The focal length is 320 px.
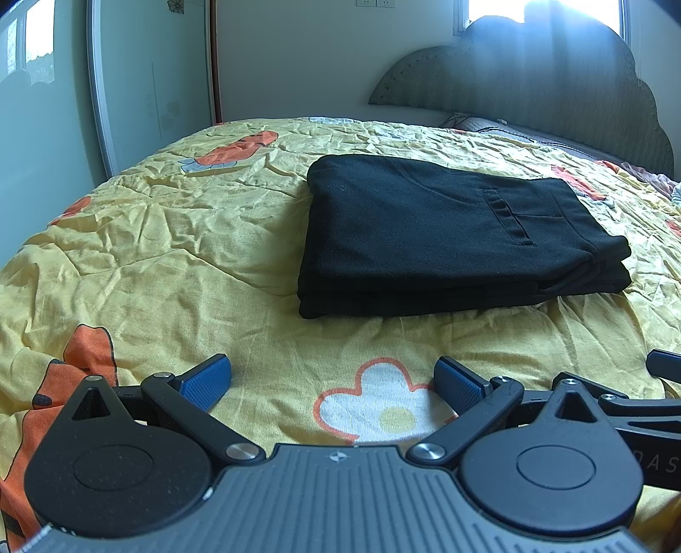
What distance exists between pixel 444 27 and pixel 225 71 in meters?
1.038

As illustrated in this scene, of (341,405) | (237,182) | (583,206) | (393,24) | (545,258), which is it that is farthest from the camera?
(393,24)

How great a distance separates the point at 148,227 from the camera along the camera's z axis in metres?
0.251

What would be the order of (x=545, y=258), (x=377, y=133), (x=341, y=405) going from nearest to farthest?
1. (x=341, y=405)
2. (x=545, y=258)
3. (x=377, y=133)

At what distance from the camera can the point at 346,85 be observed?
1234mm

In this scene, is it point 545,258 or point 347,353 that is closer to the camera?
point 347,353

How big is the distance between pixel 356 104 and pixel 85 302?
1.422 metres

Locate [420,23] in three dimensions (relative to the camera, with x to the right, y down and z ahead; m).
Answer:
(0.372, -1.157, 1.008)

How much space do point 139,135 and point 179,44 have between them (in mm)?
470

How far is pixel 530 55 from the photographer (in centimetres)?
97.2

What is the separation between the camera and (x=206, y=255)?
0.220 meters

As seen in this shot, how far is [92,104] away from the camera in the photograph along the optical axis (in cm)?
57.8

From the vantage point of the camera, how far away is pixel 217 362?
13.1 cm

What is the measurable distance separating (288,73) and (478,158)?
46.10 inches

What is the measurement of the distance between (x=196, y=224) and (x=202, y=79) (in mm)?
1342

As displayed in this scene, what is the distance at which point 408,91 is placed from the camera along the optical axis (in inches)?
47.45

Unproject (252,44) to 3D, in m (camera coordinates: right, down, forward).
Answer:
(-0.387, -1.117, 1.121)

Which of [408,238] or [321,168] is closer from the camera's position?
[408,238]

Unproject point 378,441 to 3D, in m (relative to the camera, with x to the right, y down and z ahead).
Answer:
(0.017, 0.064, 0.120)

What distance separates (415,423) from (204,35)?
1.638m

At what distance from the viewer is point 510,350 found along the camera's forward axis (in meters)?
0.155

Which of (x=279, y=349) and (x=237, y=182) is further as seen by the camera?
(x=237, y=182)

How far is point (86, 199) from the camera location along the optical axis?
11.79 inches
